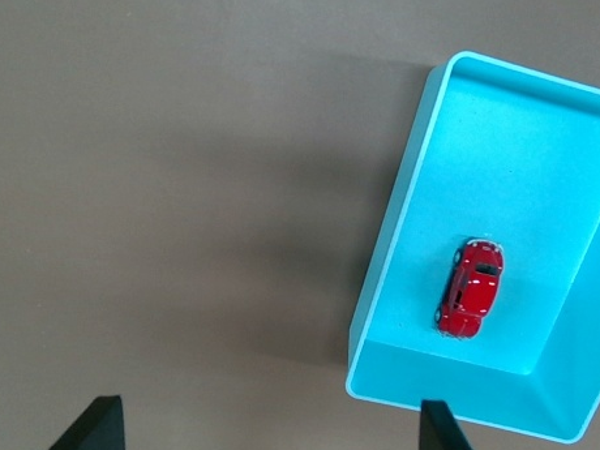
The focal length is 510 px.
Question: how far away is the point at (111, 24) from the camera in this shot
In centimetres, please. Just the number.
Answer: 47.7

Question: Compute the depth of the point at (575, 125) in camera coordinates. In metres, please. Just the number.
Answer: 0.495

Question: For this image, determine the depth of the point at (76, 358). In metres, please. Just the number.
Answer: 0.580

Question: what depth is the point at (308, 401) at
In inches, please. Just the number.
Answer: 23.3

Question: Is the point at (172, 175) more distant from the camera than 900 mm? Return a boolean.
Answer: false

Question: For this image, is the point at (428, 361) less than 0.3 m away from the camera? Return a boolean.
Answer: false

